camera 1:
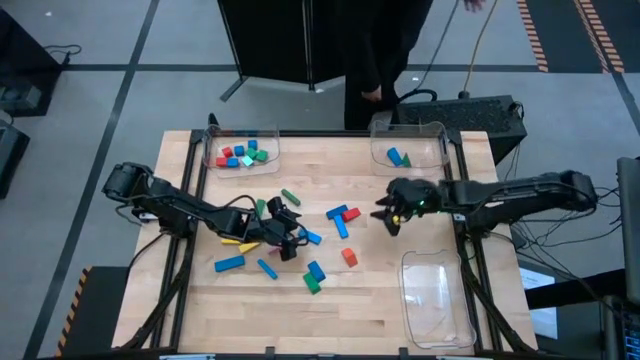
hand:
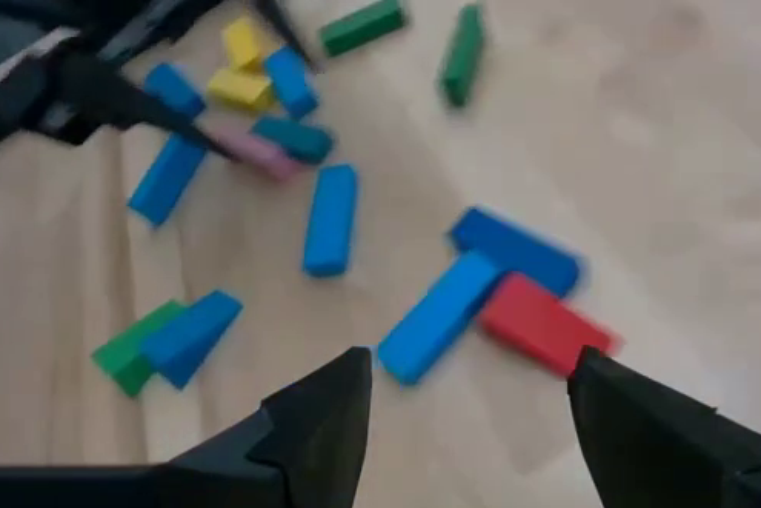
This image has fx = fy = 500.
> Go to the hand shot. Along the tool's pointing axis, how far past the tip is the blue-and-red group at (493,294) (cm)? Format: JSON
{"value_cm": 14.3}
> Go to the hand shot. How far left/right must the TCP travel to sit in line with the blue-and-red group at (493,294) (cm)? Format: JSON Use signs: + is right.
{"right_cm": 2.2}
